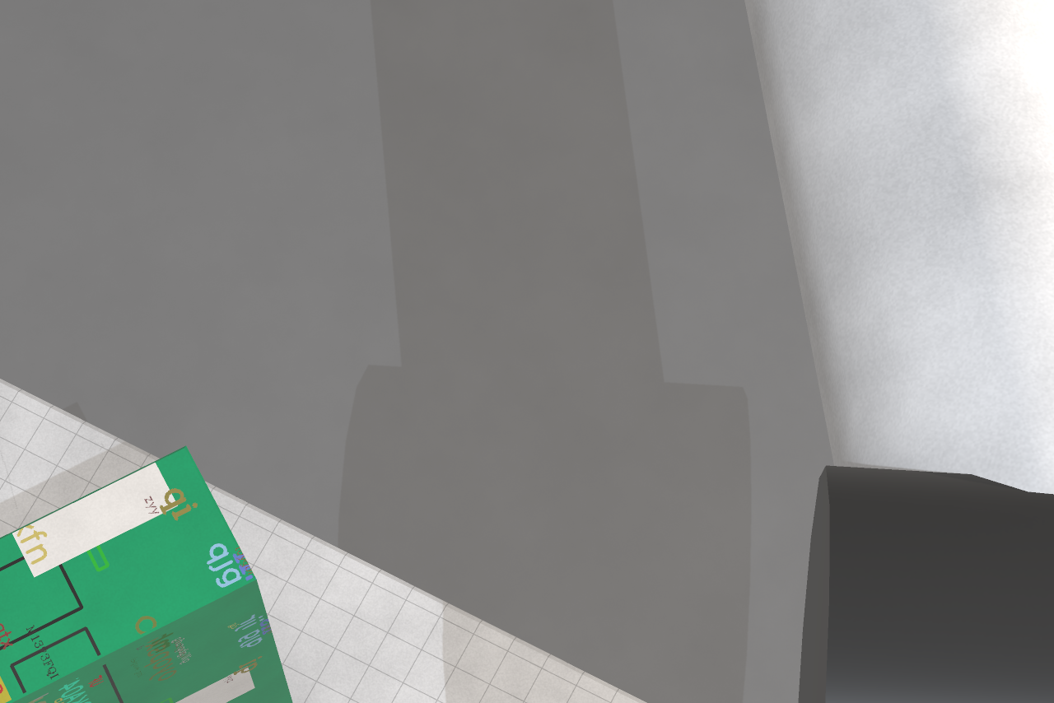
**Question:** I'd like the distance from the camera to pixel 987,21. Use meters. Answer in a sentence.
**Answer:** The distance between the lens and pixel 987,21 is 0.68 metres.

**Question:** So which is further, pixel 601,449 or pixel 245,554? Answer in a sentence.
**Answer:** Checking pixel 601,449 against pixel 245,554, the farther from the camera turns out to be pixel 601,449.

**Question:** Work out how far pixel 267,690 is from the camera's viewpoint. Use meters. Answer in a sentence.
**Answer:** The camera sees pixel 267,690 at a depth of 1.20 metres.

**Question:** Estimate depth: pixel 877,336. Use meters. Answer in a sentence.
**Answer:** Relative to the camera, pixel 877,336 sits at a depth of 0.65 metres.

